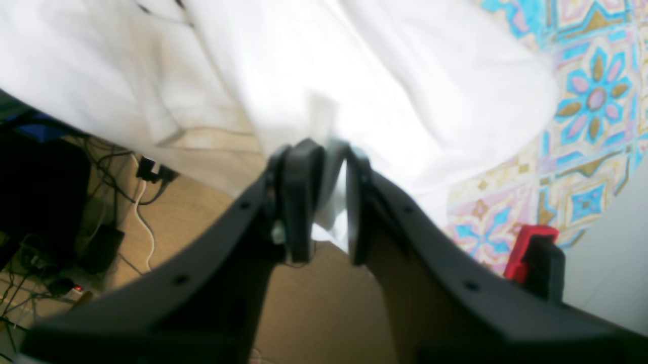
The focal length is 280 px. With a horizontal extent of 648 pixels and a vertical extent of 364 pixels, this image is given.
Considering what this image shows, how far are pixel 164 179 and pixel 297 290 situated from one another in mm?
641

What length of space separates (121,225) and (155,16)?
1.078 metres

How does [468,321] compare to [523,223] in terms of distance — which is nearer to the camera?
[468,321]

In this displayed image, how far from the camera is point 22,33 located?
138mm

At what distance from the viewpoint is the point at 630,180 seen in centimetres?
23.3

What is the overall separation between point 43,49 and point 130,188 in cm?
95.6

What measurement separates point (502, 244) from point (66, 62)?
33.4 centimetres

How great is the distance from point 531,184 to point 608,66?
0.310 feet

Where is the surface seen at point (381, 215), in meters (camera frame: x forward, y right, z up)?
(0.082, 0.017, -0.010)

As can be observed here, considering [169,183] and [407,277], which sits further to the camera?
[169,183]

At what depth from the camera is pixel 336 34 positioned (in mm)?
146

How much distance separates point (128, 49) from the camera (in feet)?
0.479

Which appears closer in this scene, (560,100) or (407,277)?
(407,277)

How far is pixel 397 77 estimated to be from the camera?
15.5 cm

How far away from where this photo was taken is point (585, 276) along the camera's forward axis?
27.4cm

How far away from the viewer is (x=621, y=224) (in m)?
0.252

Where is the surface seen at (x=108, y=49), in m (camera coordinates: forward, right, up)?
(0.146, -0.114, 0.070)

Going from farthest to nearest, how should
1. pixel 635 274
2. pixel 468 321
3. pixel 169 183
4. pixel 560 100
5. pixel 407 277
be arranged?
pixel 169 183
pixel 635 274
pixel 560 100
pixel 407 277
pixel 468 321

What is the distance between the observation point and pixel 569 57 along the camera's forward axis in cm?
18.6

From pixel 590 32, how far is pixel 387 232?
8.68 inches

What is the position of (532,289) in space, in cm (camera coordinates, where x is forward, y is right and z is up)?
(24.0, 18.2, -9.4)

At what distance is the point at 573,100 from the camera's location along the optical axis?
198 millimetres

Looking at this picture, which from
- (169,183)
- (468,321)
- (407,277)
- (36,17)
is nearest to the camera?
(468,321)
